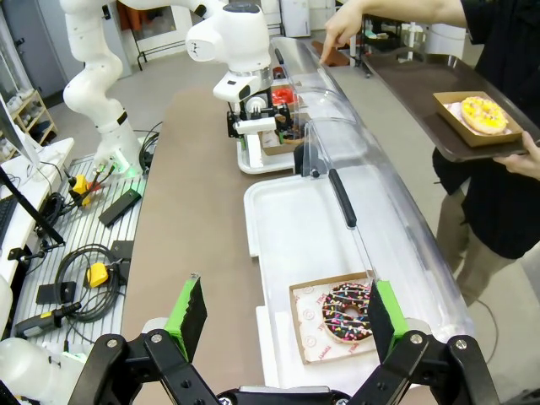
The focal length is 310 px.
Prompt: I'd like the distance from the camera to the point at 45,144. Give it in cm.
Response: Roughly 285.1 centimetres from the viewpoint.

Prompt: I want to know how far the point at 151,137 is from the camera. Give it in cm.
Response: The point at 151,137 sits about 106.7 centimetres away.

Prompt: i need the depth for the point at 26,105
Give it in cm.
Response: Looks like 247.5 centimetres.

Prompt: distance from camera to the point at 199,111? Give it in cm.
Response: About 93.6 centimetres from the camera.

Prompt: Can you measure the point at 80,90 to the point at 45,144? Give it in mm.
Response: Close to 3023 millimetres.

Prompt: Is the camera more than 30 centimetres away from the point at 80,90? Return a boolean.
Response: True

